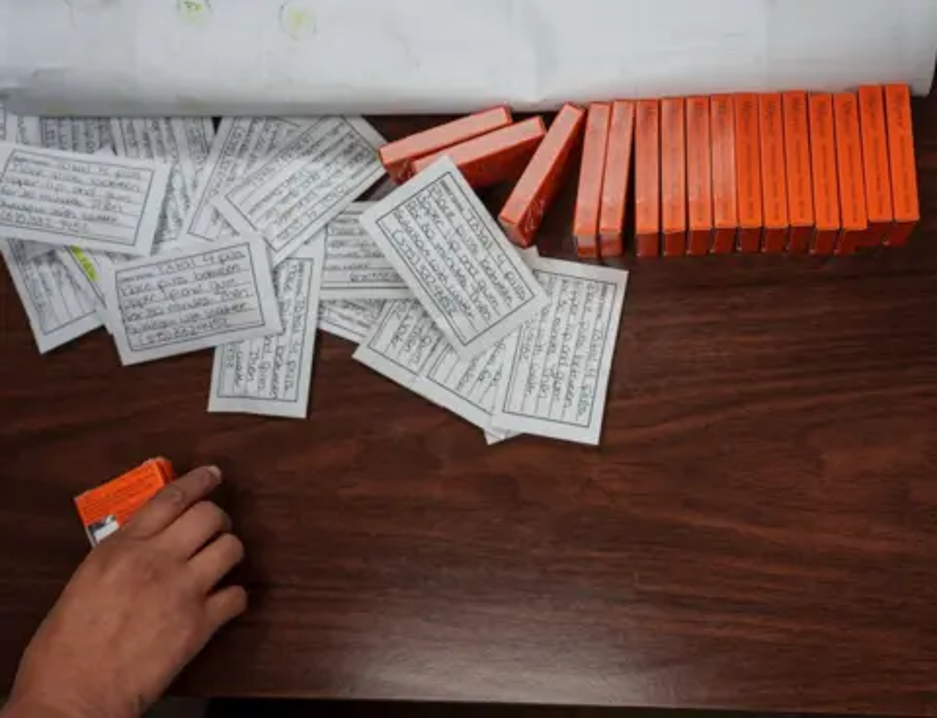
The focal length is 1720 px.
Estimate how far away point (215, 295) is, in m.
1.152
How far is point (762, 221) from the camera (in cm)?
108.0
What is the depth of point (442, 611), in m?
1.089
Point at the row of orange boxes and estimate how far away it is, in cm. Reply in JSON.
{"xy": [697, 170], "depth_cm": 109.6}
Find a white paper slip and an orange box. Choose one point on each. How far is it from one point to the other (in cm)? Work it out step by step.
White paper slip: at (455, 258), depth ≈ 112.1 cm
Orange box: at (902, 164), depth ≈ 107.7 cm
Difference across the image ≈ 28.6 cm
Depth difference = 112.1 - 107.7 = 4.4 cm
Distance = √(difference across the image² + depth difference²) = √(28.6² + 4.4²) = 28.9 cm
